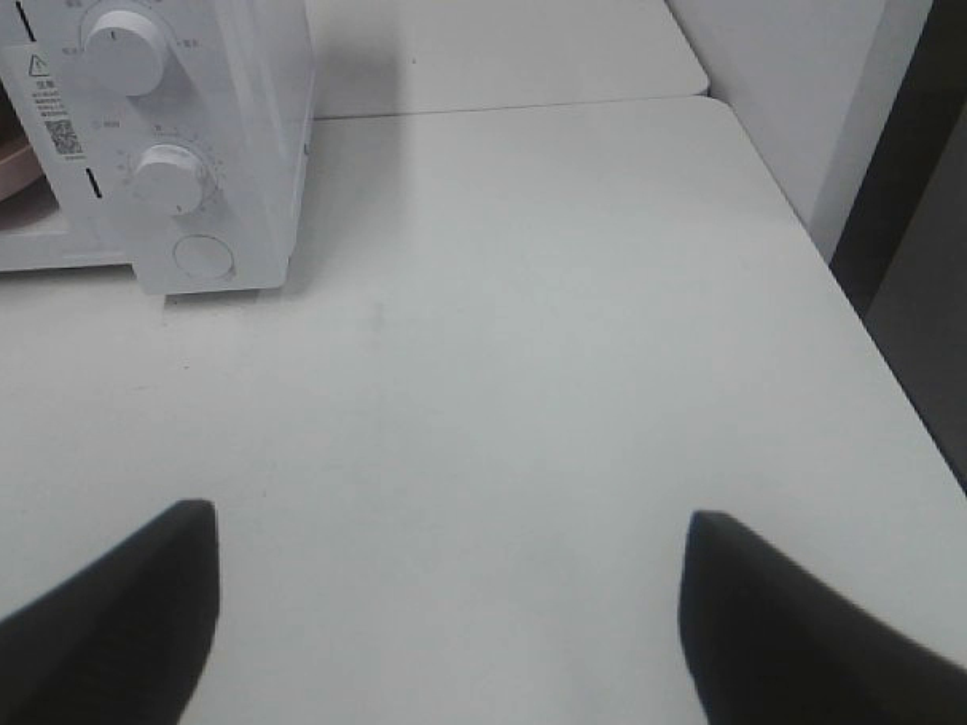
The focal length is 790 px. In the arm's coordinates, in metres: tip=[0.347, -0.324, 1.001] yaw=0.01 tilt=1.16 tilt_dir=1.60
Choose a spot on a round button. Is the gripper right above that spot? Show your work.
Round button: pixel (126, 56)
Spot straight below the gripper: below the picture
Gap right in the picture ~ -0.156 m
Gap up in the picture ~ 0.314 m
Picture right, in the arm's axes = (cos(yaw), sin(yaw)) = (cos(0.01), sin(0.01)) = (1.000, 0.010)
Picture up, in the arm's axes = (-sin(yaw), cos(yaw)) = (-0.010, 1.000)
Move = gap right * picture right + gap up * picture up = -0.156 * (1.000, 0.010) + 0.314 * (-0.010, 1.000) = (-0.159, 0.312) m
Goal = tip + move = (0.347, -0.324) + (-0.159, 0.312) = (0.188, -0.012) m
Distance to move = sqrt((-0.159)**2 + 0.312**2) = 0.350 m
Lined up (within 0.02 m)? 0.350 >= 0.02, so no
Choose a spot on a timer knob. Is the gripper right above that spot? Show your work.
Timer knob: pixel (172, 179)
Spot straight below the gripper: below the picture
Gap right in the picture ~ -0.153 m
Gap up in the picture ~ 0.315 m
Picture right, in the arm's axes = (cos(yaw), sin(yaw)) = (cos(0.01), sin(0.01)) = (1.000, 0.010)
Picture up, in the arm's axes = (-sin(yaw), cos(yaw)) = (-0.010, 1.000)
Move = gap right * picture right + gap up * picture up = -0.153 * (1.000, 0.010) + 0.315 * (-0.010, 1.000) = (-0.156, 0.313) m
Goal = tip + move = (0.347, -0.324) + (-0.156, 0.313) = (0.191, -0.011) m
Distance to move = sqrt((-0.156)**2 + 0.313**2) = 0.350 m
Lined up (within 0.02 m)? 0.350 >= 0.02, so no
